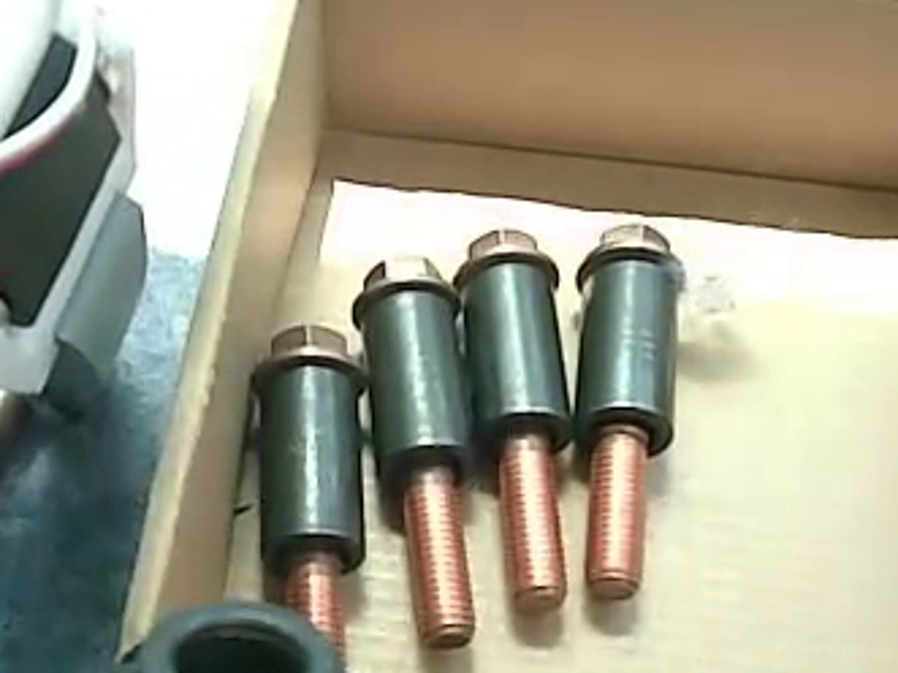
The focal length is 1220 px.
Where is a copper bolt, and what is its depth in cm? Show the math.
Position in the image: (619, 457)
Edges: (614, 598), (619, 427)
Apparent size = √((619 - 614)² + (598 - 427)²) = 171 px
Actual size ≈ 3.1 cm
Distance from the camera = focal length × actual size / apparent size = 1220 × 3.1 / 171 = 22.1 cm
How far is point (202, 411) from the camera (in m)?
0.171
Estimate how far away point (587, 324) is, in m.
0.229
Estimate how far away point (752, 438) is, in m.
0.230
